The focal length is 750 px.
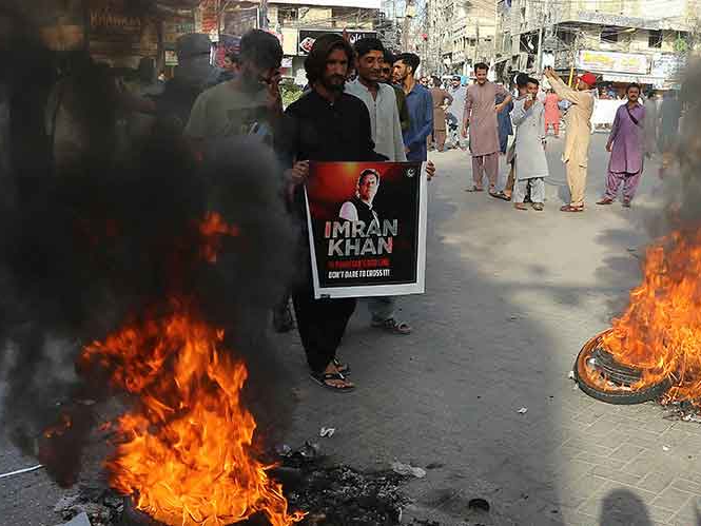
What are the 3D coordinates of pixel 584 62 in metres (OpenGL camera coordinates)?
(15.47, 13.24, -49.66)

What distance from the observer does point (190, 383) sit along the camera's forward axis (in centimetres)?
284

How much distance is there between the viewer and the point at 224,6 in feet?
9.34

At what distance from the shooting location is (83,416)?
2.98 metres

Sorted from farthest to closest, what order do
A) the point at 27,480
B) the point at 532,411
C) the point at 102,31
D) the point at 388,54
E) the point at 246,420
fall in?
the point at 388,54 > the point at 532,411 > the point at 27,480 > the point at 246,420 > the point at 102,31

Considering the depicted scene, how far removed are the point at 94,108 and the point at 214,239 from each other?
0.63m

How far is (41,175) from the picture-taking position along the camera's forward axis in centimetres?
247

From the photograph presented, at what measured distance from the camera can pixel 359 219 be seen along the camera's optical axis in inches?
193

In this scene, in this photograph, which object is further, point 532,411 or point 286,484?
point 532,411

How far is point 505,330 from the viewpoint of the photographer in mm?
5990

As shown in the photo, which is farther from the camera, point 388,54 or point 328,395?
point 388,54

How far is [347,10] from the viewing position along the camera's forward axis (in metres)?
8.81

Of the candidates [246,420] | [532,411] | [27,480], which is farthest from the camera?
[532,411]

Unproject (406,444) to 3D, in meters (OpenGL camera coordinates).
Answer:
(0.30, -0.97, -4.01)

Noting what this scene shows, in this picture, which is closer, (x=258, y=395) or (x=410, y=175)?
(x=258, y=395)

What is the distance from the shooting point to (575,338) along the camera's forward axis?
18.9 ft

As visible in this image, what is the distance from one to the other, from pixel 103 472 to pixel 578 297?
484 cm

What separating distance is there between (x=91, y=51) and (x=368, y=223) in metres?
2.69

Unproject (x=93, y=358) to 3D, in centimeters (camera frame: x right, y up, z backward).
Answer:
(-94, -35, -278)

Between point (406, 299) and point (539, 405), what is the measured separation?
2414 mm

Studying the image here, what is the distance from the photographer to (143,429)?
9.45 ft

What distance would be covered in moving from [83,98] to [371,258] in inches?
110

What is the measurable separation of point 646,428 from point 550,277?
3.55m
